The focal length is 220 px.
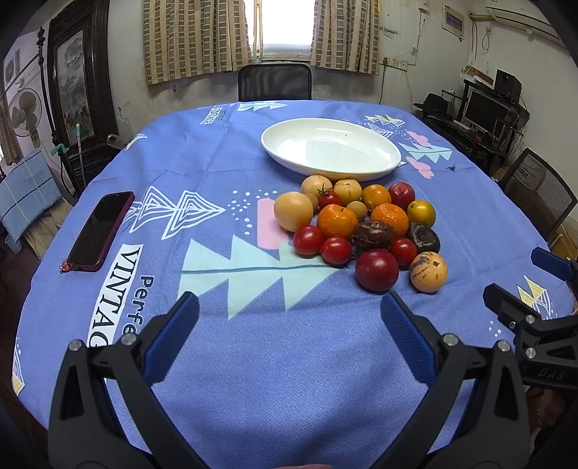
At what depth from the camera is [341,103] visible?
681mm

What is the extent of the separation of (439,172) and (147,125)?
1732 mm

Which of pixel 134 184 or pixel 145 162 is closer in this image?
pixel 134 184

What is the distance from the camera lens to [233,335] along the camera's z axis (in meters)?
0.165

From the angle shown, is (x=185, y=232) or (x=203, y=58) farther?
(x=203, y=58)

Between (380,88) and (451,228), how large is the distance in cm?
153.1

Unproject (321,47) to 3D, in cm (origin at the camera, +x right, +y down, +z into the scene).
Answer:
(20.4, -112.7, 101.7)

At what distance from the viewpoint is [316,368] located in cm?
14.2

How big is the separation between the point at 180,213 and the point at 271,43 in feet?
4.639

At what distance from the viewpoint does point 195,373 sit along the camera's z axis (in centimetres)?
13.6

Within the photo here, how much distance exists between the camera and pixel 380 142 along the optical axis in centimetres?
40.9

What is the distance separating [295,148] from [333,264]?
0.897 feet

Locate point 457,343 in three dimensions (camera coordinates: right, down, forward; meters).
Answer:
(0.063, 0.042, 0.056)

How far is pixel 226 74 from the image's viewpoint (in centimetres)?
115.4

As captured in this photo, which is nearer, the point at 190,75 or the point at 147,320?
the point at 147,320

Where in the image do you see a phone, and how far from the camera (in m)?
(99, 231), 0.237 m

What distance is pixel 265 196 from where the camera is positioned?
304 millimetres

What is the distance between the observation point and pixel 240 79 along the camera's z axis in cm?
104.8
